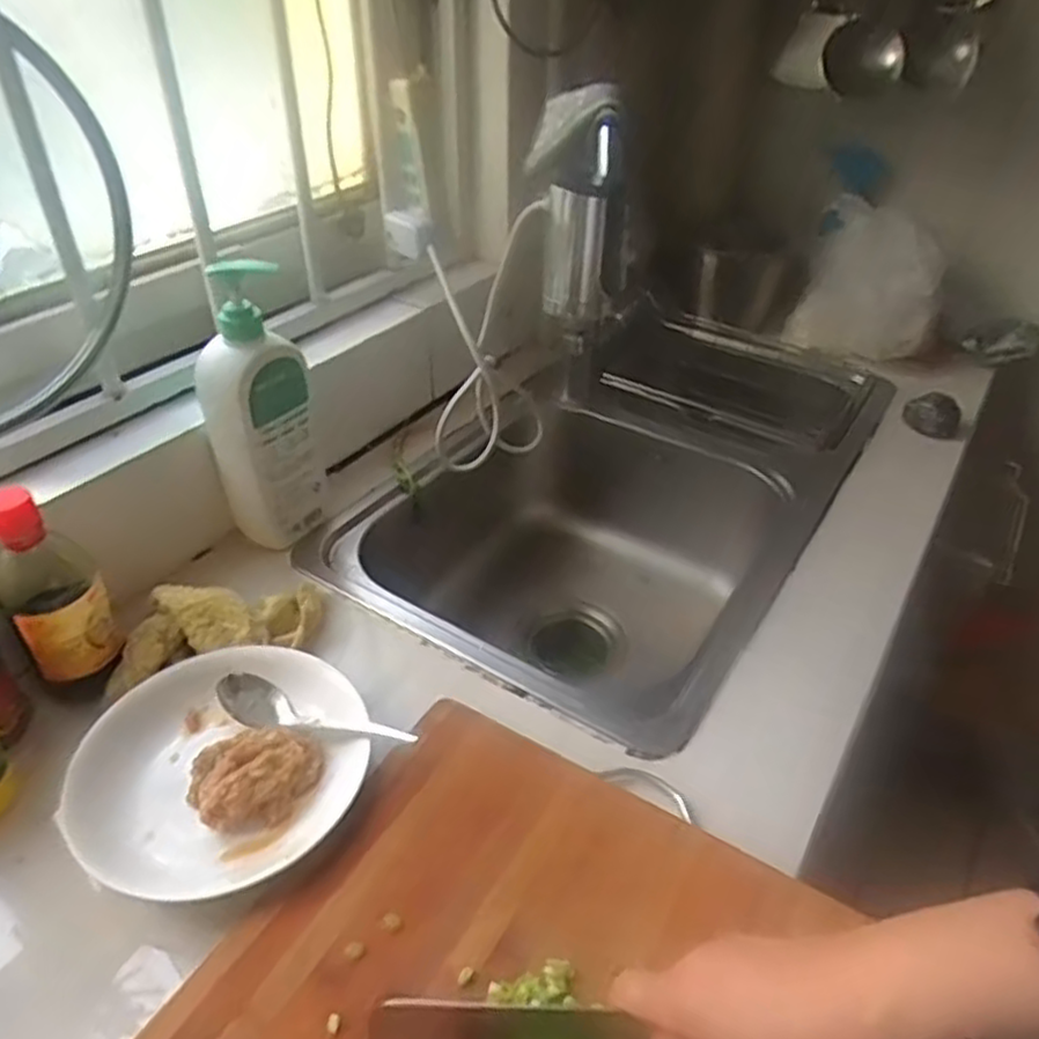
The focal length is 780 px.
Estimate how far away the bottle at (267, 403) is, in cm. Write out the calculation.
Edges: (226, 260), (285, 549)
True size ≈ 27.5 cm
Size in the image = sqrt((285 - 226)^2 + (549 - 260)^2) = 295 px
Depth = focal length * true size / size in the image = 780 * 27.5 / 295 = 72.7 cm
